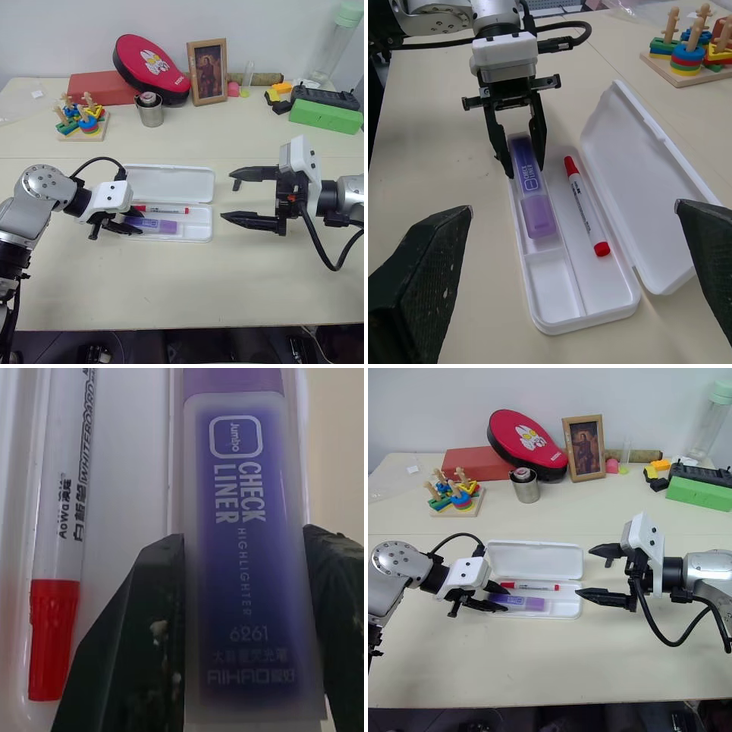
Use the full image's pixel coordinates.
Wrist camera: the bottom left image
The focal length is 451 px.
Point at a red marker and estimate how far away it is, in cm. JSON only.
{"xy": [65, 551], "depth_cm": 13.5}
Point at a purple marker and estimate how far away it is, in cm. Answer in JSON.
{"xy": [242, 562], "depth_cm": 8.3}
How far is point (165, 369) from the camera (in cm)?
15.4
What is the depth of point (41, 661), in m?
0.13
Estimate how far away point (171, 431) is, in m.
0.15
